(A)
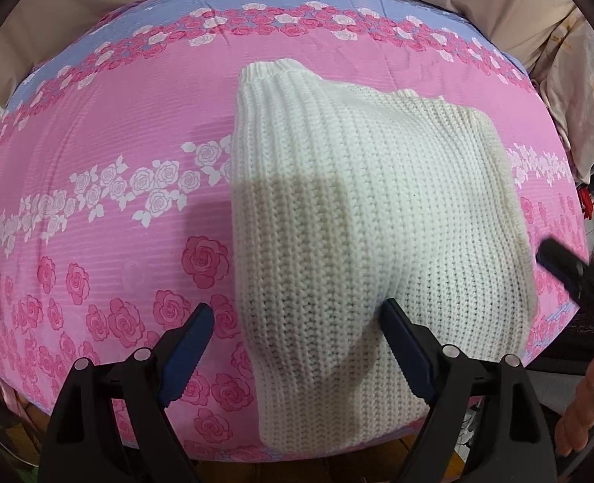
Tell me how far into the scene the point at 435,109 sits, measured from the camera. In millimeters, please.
~144 mm.
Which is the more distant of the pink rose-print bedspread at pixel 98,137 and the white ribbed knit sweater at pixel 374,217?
The pink rose-print bedspread.
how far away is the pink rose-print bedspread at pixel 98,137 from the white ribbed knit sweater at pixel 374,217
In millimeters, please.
~281 mm.
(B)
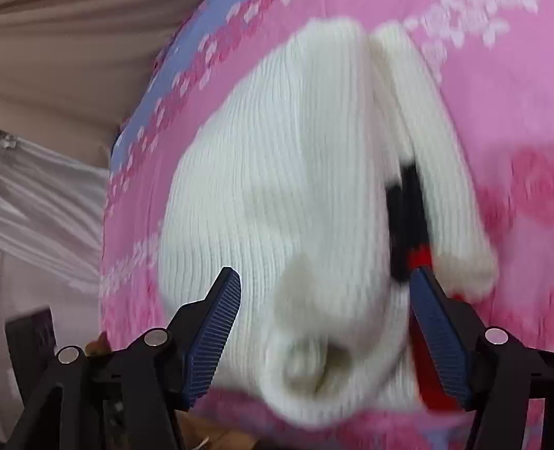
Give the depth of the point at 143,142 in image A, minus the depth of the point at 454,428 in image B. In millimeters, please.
53 mm.
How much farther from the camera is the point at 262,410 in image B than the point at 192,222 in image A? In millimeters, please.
83 mm.
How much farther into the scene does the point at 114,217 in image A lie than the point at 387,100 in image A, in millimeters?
~24 mm.
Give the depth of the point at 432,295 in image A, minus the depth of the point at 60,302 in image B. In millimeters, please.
-657 mm.
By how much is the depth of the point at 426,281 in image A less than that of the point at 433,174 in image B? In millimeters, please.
31 mm.
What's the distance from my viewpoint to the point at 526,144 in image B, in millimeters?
~125 mm.
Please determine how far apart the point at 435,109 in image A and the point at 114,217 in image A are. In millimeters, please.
~282 mm.
